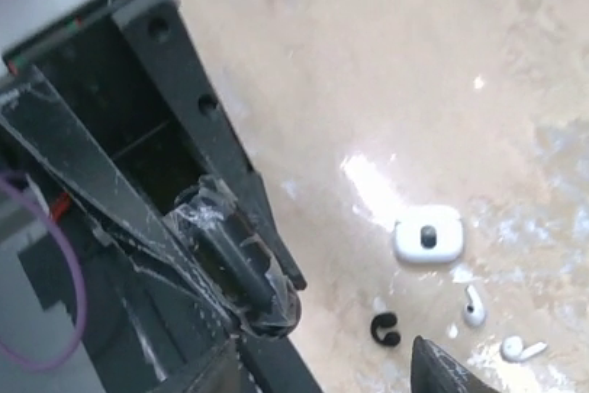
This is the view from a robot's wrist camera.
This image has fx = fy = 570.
The white charging case seen at (427,231) is roughly 2.1 inches across.
The depth of the black earbud seen at (382,321) is 17.2 inches.
